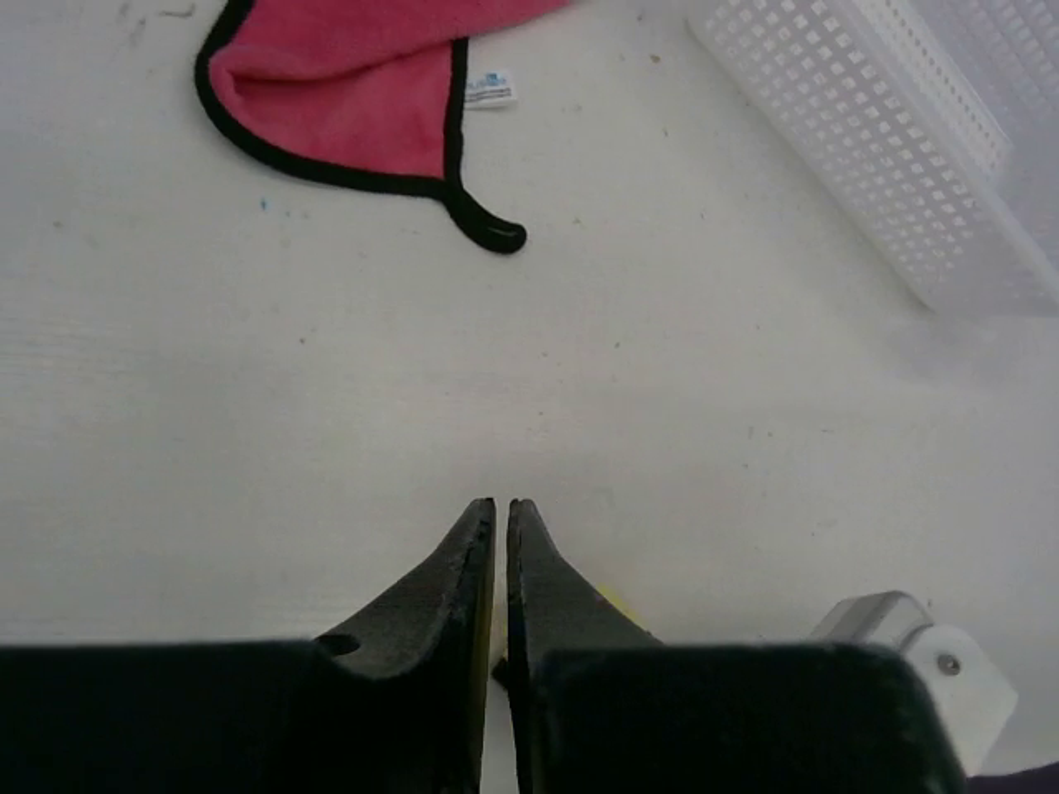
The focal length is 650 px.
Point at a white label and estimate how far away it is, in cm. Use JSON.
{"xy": [490, 90], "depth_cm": 33.8}
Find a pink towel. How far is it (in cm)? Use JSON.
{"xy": [340, 91], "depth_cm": 30.0}
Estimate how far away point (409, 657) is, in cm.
6.7
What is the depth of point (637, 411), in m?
0.353
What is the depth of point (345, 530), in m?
0.285
